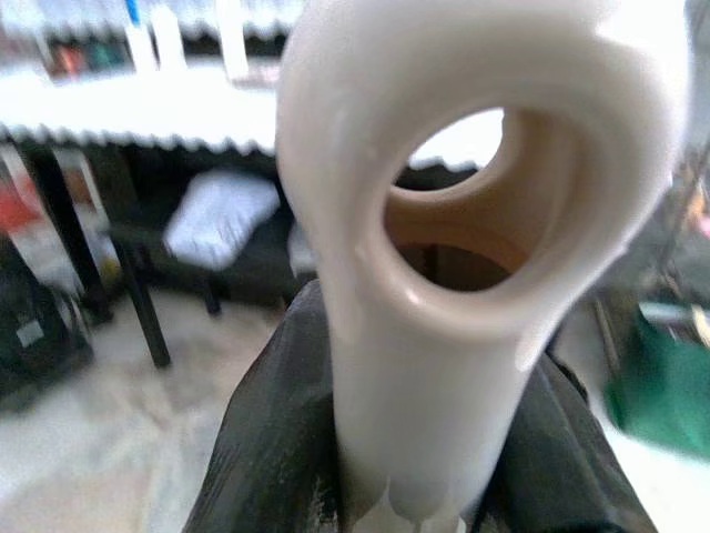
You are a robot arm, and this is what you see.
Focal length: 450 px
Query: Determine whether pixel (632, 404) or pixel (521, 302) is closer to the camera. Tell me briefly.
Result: That would be pixel (521, 302).
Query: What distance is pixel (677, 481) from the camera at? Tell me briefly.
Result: Maybe 0.888 metres.
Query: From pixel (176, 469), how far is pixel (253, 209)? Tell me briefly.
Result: Straight line: 0.571 metres.
